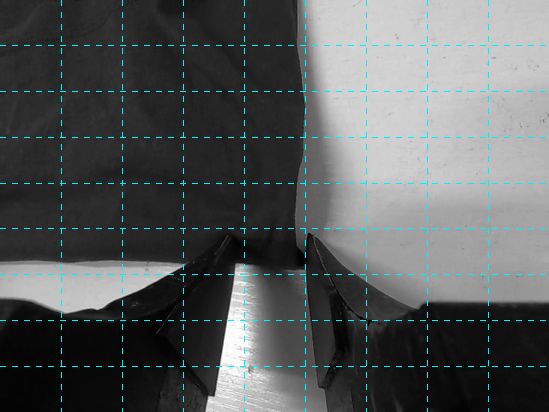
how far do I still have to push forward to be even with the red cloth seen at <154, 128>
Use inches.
2.0 in
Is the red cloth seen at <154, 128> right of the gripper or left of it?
left
